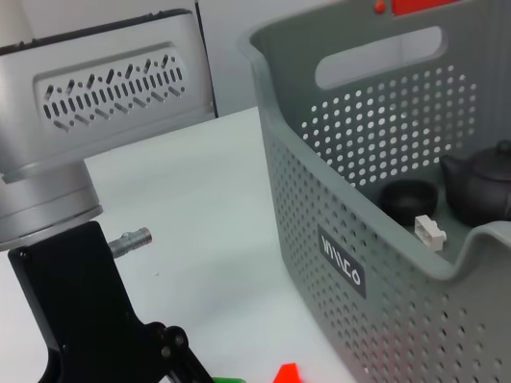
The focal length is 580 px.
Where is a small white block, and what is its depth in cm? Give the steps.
Location: (429, 232)
Edge pixels: (415, 217), (443, 248)
Size in pixels = sqrt((443 - 415)^2 + (248 - 217)^2) = 42 px
Physical size: about 3.4 cm
Depth = focal length * physical size / size in pixels = 580 * 3.4 / 42 = 47.0 cm
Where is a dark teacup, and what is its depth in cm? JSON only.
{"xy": [405, 197], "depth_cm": 51.5}
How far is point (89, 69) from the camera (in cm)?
24.3
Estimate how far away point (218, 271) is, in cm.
51.3
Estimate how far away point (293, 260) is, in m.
0.446
